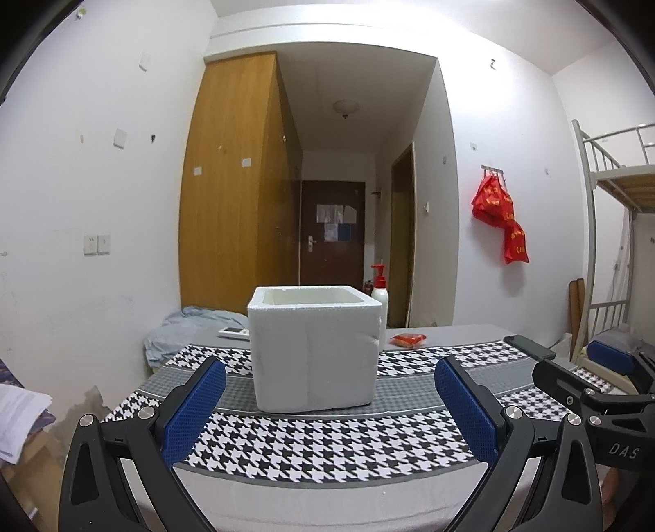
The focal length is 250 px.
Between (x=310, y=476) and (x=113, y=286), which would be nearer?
(x=310, y=476)

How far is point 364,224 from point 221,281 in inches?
114.15

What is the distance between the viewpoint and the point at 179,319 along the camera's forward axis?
138.4 cm

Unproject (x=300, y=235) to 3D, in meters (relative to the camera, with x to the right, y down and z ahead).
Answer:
(-0.460, -0.784, 3.963)

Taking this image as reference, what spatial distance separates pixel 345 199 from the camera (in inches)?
153.32

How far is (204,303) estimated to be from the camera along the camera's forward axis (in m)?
1.548

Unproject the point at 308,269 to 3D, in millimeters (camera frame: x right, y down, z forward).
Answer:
(-338, -256, 4042)

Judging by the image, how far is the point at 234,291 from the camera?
1538mm

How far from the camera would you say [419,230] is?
2.084 metres

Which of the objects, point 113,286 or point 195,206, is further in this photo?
point 195,206

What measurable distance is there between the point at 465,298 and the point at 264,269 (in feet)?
4.491

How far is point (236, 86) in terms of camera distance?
131.2 cm

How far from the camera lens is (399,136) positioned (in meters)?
2.469

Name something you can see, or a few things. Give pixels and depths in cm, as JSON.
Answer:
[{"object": "houndstooth cloth", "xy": [327, 441], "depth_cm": 27.2}, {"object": "table", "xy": [327, 494], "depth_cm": 18.7}]

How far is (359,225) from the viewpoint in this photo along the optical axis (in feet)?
12.997

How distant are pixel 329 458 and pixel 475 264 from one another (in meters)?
1.553

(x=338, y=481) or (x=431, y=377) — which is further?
(x=431, y=377)

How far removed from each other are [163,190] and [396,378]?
1576 millimetres
